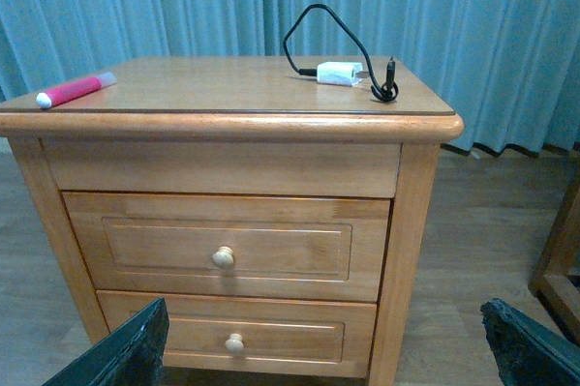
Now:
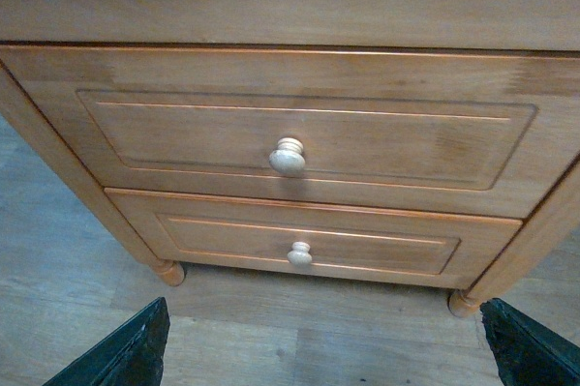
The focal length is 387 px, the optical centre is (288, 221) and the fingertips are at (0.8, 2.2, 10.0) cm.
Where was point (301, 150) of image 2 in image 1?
[231, 253]
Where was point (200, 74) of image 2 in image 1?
[176, 208]
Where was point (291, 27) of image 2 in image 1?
[224, 185]
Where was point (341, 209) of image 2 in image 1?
[260, 300]
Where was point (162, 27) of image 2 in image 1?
[158, 184]
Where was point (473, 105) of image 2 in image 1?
[320, 225]
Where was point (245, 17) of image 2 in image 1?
[200, 180]
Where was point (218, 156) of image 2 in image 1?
[181, 261]
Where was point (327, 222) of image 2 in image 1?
[252, 312]
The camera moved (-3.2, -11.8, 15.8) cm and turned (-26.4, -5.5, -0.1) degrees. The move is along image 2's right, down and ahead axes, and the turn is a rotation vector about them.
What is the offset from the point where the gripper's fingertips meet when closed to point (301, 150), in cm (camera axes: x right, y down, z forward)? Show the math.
Match in image 1: (231, 253)
Lens distortion: small
Without the rotation = (231, 253) rotated by (26.4, 5.5, 0.1) degrees = (267, 68)
Shift in y = 68 − 150 = -82 px
Pixels from centre = 68 − 221 = -153 px
Depth = (focal length × move down − pixels from centre × move ahead) / shift = (387 × (-11.8) − (-153) × 15.8) / (-82) = (-4566.6 − (-2417.4)) / (-82) = -2149.2 / (-82) = 26.2 cm
Right of the camera = (x − centre x) × depth / focal length = (301 − 288) × 26.2 / 387 = 0.9 cm
Down from the camera = (y − centre y) × depth / focal length = (150 − 221) × 26.2 / 387 = -4.8 cm
From the fingertips = (right, down, depth) − fingertips = (0.9, -4.8, 26.2) − (0.8, 2.2, 10.0) = (0.1, -7.0, 16.2) cm
Would the fingertips close on that exact spot? no
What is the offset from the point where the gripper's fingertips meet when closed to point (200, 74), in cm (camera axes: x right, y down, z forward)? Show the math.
Match in image 1: (176, 208)
Lens distortion: small
Without the rotation = (176, 208) rotated by (26.4, 5.5, 0.1) degrees = (204, 15)
Shift in y = 15 − 74 = -59 px
Pixels from centre = 15 − 221 = -206 px
Depth = (focal length × move down − pixels from centre × move ahead) / shift = (387 × (-11.8) − (-206) × 15.8) / (-59) = (-4566.6 − (-3254.8)) / (-59) = -1311.8 / (-59) = 22.2 cm
Right of the camera = (x − centre x) × depth / focal length = (200 − 288) × 22.2 / 387 = -5.0 cm
Down from the camera = (y − centre y) × depth / focal length = (74 − 221) × 22.2 / 387 = -8.4 cm
From the fingertips = (right, down, depth) − fingertips = (-5.0, -8.4, 22.2) − (0.8, 2.2, 10.0) = (-5.8, -10.6, 12.2) cm
Would the fingertips close on that exact spot? no
